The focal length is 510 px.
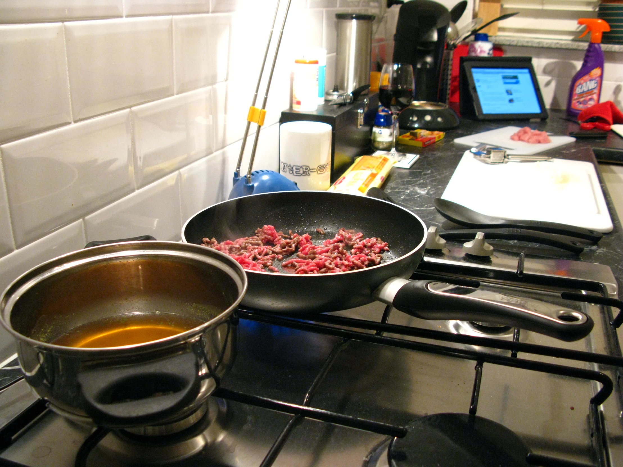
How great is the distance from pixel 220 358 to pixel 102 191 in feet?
1.18

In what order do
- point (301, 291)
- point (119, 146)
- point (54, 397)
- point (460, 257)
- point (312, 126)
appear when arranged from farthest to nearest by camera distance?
point (312, 126) → point (460, 257) → point (119, 146) → point (301, 291) → point (54, 397)

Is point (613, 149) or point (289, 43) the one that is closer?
point (289, 43)

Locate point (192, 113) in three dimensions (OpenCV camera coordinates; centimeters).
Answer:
(-20, -20, 84)

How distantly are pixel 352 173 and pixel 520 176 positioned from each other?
448 mm

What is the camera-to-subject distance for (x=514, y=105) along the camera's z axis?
6.35ft

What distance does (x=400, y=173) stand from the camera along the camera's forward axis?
1.35m

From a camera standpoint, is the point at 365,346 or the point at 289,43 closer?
the point at 365,346

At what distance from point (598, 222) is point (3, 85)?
3.36ft

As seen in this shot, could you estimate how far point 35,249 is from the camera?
587 millimetres

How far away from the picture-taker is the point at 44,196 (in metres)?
0.58

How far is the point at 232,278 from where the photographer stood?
19.1 inches

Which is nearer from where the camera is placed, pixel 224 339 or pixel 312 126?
pixel 224 339

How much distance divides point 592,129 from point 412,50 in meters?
0.70

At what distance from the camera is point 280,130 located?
107 cm

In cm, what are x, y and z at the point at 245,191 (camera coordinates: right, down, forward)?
(-12, -8, 91)

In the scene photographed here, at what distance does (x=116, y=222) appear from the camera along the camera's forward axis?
0.71 metres

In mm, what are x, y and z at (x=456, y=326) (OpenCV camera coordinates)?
(197, 125, 689)

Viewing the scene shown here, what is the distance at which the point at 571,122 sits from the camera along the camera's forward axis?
1.96 meters

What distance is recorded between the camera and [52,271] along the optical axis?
472mm

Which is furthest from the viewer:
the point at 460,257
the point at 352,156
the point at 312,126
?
the point at 352,156

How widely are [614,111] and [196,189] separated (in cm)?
169

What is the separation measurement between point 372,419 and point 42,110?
0.48 m
